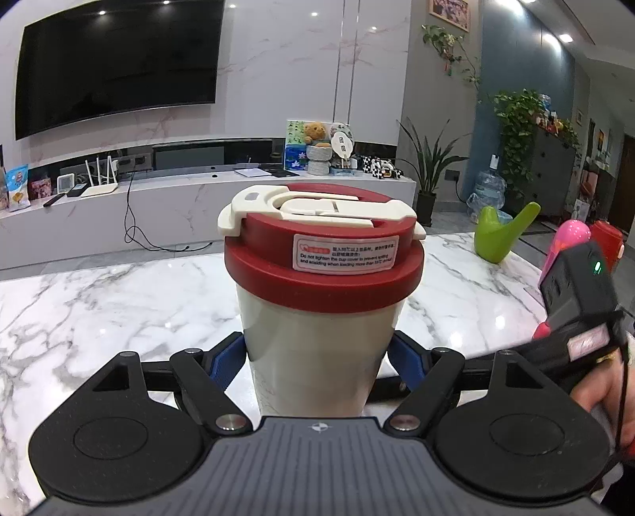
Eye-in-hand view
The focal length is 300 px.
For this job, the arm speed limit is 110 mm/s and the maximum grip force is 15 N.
**Report the depth difference of the teddy bear located at (316, 133) with respect to the dark red lid located at (324, 274).**
1.50m

**Checking: how far is the spot at (263, 111) from my camera right now?**
1.52m

**How far apart are the dark red lid located at (324, 274) and the teddy bear located at (316, 133) in real space, point to point?**
1.69m

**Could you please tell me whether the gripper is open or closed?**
The gripper is open.

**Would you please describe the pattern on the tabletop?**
White marble with grey veins

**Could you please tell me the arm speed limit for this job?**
110 mm/s

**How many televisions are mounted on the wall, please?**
One television

